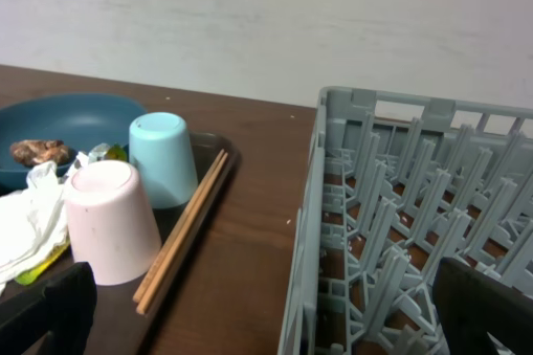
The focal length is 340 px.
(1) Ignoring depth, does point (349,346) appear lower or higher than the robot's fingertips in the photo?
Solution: In the photo, point (349,346) appears lower than the robot's fingertips.
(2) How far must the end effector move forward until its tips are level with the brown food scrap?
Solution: 29.2 cm in the pointing direction.
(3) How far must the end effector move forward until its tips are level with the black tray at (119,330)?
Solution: 10.5 cm in the pointing direction.
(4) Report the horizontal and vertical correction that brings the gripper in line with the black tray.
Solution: That's 10.6 cm to the left and 14.5 cm down.
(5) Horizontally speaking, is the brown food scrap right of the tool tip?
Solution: No.
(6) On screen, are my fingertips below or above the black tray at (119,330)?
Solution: In the image, the fingertips are above the black tray at (119,330).
